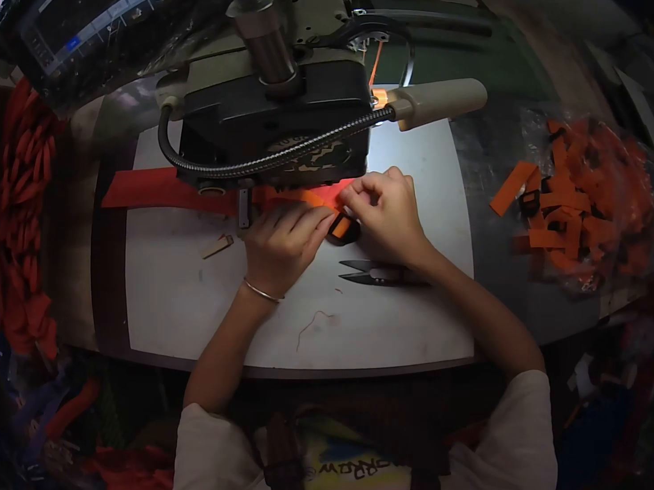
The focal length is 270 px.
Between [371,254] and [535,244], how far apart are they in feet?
0.785

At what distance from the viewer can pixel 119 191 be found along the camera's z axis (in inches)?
15.08

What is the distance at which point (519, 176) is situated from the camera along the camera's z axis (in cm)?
32.9

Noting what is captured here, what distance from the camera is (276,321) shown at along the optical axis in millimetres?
341

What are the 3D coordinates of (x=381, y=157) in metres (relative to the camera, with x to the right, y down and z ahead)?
(0.075, -0.118, 0.353)

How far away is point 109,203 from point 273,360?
1.341 feet

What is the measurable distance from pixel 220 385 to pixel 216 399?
0.086 ft

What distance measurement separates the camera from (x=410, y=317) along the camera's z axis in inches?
12.39

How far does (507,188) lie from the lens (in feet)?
1.089

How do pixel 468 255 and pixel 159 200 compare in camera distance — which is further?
pixel 159 200

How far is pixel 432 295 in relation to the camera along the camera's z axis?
1.036ft

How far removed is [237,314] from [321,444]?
18.1cm

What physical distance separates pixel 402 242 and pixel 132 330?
1.439ft

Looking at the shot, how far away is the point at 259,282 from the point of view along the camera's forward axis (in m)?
0.287

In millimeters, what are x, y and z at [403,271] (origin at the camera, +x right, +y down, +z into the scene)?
(95, 32, 329)

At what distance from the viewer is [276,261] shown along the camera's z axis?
26.7cm

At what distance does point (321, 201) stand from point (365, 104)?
0.215 metres

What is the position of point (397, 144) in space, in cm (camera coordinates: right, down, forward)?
(10.0, -14.0, 35.5)

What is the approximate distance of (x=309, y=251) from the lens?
0.955 ft
